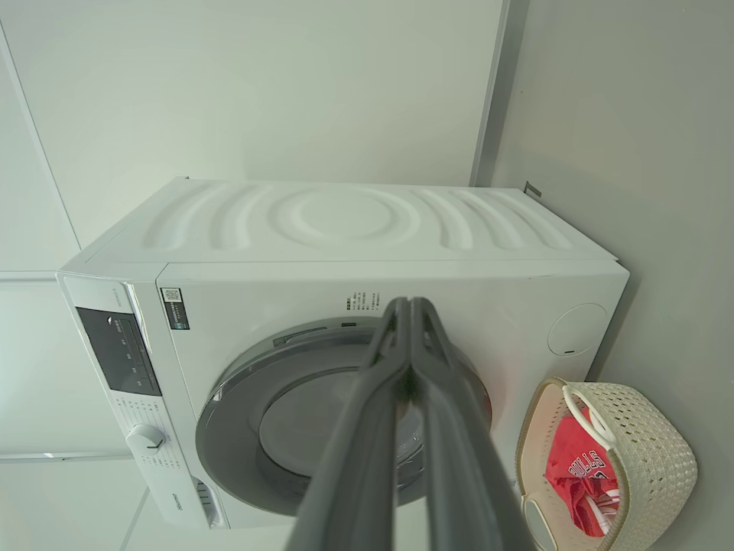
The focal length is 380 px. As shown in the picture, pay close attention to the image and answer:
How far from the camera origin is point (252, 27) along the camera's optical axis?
736 millimetres

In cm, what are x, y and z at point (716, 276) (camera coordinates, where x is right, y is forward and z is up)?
(32.0, 31.5, 0.0)

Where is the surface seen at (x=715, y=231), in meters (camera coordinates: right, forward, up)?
(0.319, 0.318, 0.042)

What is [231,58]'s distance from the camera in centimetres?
75.7

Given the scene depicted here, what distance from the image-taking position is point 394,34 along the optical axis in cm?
74.5

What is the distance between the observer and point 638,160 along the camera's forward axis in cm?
41.5

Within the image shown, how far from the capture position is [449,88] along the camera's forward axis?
0.796m

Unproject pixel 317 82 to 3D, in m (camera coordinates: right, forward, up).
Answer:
(-0.096, 0.769, 0.375)

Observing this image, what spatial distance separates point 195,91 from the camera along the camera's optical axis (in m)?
0.779

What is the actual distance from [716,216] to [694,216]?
22 millimetres

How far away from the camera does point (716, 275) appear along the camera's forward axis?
12.39 inches

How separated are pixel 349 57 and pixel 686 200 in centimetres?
63.1

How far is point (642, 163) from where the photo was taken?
0.408 m

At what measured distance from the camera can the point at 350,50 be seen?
0.746 meters
